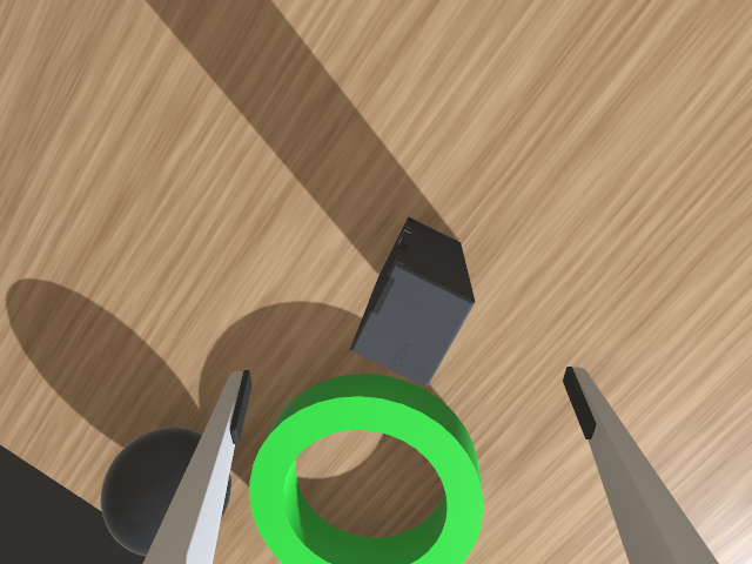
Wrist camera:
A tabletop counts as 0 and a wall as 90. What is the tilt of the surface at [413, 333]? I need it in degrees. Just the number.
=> 0
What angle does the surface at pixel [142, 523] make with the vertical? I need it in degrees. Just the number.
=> 81
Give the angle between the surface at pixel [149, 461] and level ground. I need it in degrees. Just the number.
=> 61
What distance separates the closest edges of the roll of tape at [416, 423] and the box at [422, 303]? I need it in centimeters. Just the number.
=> 4.1
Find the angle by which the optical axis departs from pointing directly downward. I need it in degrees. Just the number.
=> 16
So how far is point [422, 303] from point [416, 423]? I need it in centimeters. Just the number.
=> 10.1
